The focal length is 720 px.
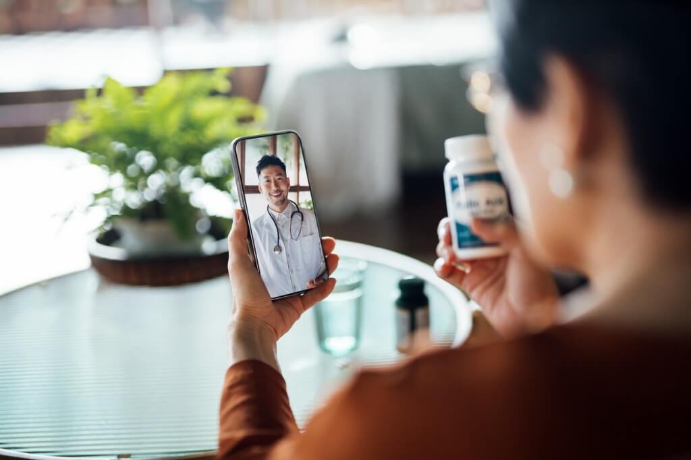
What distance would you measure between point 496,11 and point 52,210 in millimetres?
3176

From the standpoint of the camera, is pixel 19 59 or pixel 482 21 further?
pixel 19 59

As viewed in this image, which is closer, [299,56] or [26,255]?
[26,255]

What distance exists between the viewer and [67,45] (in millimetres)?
5512

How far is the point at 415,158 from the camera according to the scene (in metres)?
3.21

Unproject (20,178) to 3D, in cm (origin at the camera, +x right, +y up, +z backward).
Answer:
(-171, 27, -379)

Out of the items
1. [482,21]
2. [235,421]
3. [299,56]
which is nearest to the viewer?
[235,421]

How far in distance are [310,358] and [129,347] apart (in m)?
0.28

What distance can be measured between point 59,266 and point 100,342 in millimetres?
1612

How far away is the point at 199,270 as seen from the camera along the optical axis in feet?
4.03

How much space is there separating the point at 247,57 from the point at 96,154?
144 inches

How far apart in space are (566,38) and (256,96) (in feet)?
14.3

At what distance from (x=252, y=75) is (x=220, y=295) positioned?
347 centimetres

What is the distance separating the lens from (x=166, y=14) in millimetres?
5203

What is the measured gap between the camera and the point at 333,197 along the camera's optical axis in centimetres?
311

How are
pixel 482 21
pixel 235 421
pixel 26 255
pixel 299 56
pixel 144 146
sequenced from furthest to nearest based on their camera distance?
pixel 482 21
pixel 299 56
pixel 26 255
pixel 144 146
pixel 235 421

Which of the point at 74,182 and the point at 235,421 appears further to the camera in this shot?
the point at 74,182

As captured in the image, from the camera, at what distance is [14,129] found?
462 centimetres

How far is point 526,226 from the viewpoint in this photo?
0.51m

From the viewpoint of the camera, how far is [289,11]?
5.12 metres

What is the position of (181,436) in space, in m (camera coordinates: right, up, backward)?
(-0.19, -0.25, -0.86)

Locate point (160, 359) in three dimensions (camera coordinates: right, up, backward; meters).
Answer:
(-0.27, -0.19, -1.07)

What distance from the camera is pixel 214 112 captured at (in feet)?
4.35
